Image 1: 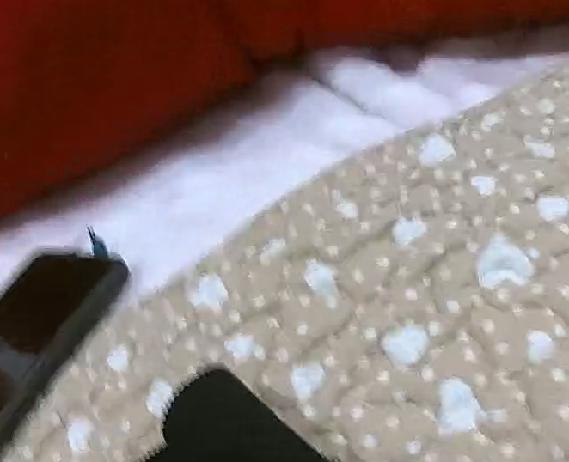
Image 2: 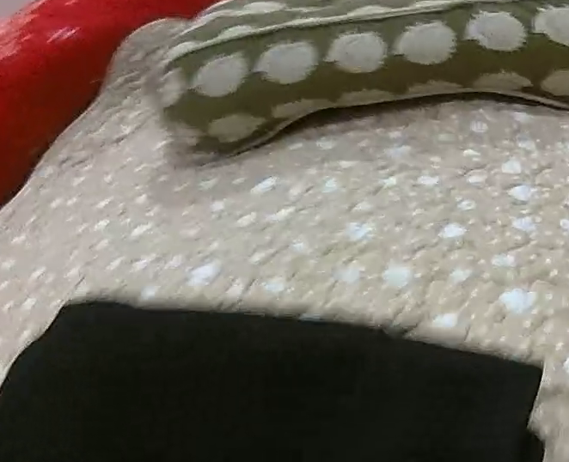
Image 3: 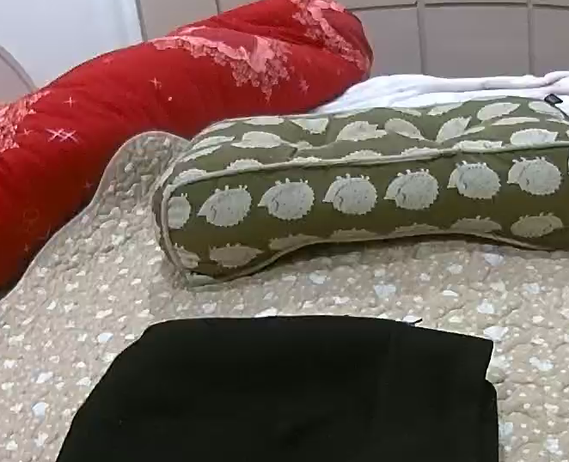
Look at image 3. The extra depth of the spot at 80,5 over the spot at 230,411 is one hundred seventy-six centimetres.
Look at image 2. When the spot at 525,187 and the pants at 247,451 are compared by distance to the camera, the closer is the pants at 247,451.
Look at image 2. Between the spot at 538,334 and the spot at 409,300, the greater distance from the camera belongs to the spot at 409,300.
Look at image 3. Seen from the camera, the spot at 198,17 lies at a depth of two hundred twenty-six centimetres.
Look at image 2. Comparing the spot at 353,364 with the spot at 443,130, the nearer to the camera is the spot at 353,364.
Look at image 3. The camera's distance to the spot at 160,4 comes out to two hundred twenty-nine centimetres.
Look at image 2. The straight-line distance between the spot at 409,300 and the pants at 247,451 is twelve centimetres.
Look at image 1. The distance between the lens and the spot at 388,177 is nineteen centimetres.
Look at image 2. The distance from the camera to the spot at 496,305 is twenty-one centimetres.
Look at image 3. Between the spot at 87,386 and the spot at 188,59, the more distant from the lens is the spot at 188,59.
